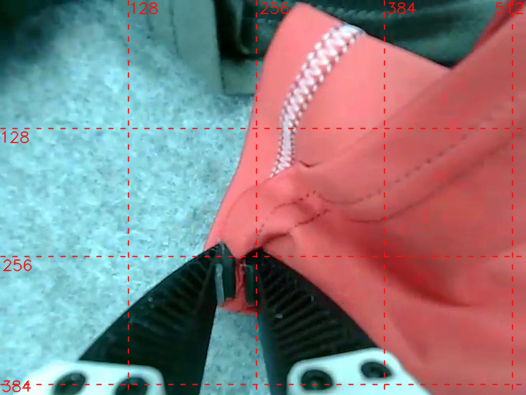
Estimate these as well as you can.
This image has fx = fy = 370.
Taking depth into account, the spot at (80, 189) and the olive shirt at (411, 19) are eleven centimetres apart.
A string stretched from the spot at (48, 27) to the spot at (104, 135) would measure three centimetres.
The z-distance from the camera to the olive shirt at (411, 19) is ten centimetres.
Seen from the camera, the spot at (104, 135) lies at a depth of eleven centimetres.
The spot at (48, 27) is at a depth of eleven centimetres.
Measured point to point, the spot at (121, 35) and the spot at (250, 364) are eleven centimetres apart.
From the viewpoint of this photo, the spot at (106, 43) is eleven centimetres away.
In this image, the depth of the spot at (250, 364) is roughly thirteen centimetres.
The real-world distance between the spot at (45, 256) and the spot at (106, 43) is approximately seven centimetres.
